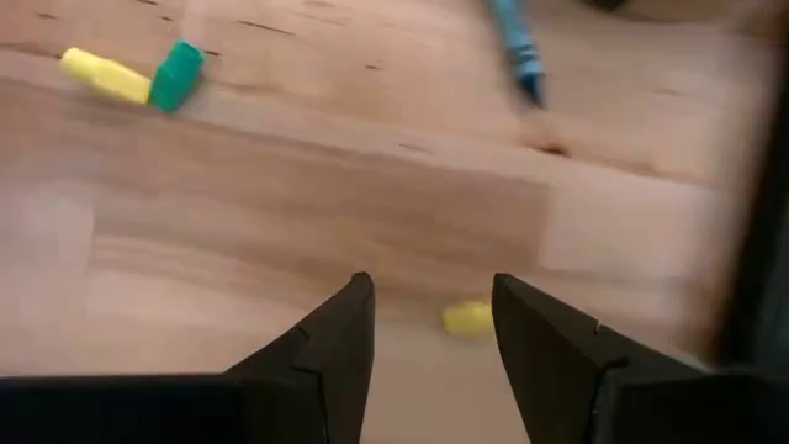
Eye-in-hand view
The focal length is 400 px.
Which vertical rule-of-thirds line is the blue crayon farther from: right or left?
Left
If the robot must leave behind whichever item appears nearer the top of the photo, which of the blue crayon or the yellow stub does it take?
The yellow stub
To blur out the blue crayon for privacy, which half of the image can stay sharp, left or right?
Left
